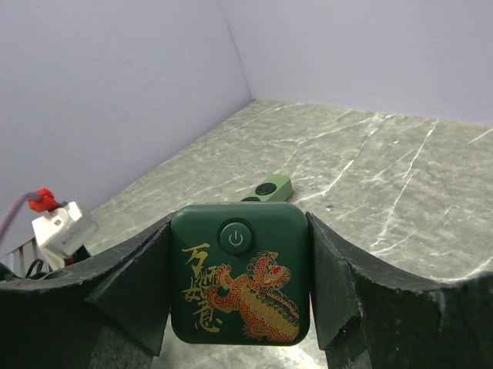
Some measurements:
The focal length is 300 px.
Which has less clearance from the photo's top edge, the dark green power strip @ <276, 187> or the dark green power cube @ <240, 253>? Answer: The dark green power strip
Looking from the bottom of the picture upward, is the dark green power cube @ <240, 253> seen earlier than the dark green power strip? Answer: Yes
